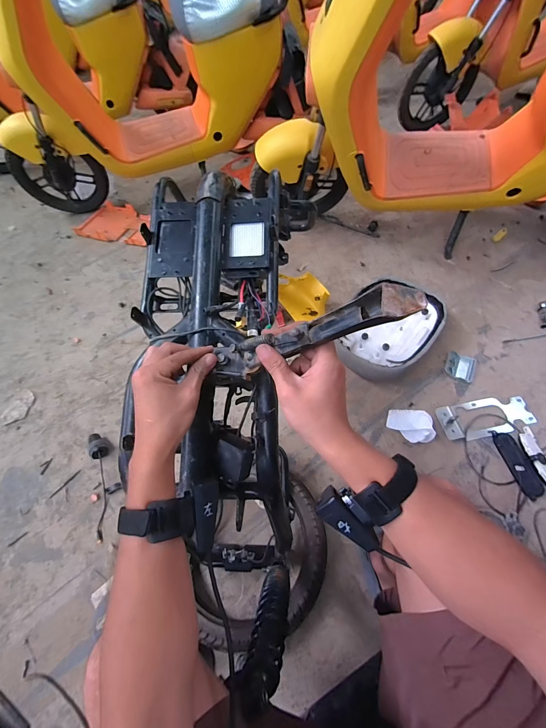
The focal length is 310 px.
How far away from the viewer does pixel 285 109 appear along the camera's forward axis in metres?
1.36

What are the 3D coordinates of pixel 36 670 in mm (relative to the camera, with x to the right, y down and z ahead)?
(-487, 631, 637)

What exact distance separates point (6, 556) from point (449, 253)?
165.9cm

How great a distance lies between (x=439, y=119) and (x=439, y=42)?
32.8 centimetres

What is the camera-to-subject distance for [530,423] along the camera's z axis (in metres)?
0.84

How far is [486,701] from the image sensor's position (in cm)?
27.9

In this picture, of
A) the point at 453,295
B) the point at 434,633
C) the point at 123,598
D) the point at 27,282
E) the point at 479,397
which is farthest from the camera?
the point at 27,282

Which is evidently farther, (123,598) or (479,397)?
(479,397)

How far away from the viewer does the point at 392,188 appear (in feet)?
3.46

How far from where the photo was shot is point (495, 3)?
1267mm

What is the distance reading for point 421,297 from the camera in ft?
0.87

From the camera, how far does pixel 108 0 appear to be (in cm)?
135.9

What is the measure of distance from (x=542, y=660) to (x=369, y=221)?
139.7cm

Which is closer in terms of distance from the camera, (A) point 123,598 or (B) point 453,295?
(A) point 123,598

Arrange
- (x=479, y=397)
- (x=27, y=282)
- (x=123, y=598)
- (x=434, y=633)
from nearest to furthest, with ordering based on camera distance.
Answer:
(x=123, y=598)
(x=434, y=633)
(x=479, y=397)
(x=27, y=282)

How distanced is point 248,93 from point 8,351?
1.36m

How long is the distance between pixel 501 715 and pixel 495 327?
3.279 feet

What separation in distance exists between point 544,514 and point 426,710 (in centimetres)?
62.8

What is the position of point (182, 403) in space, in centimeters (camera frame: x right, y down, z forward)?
(-9.8, 4.3, 33.5)

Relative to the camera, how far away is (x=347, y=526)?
0.32 meters

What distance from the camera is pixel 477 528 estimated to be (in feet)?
0.88

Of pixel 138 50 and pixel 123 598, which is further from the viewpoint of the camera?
pixel 138 50

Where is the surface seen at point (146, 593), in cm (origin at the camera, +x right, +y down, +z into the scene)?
(-11.1, 20.1, 27.2)
